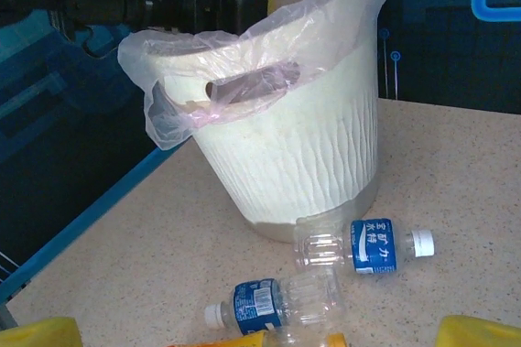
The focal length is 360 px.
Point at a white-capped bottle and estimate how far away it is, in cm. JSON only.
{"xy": [306, 298], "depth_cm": 38.1}
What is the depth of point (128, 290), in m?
0.548
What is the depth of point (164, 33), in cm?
32.2
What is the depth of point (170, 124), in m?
0.373
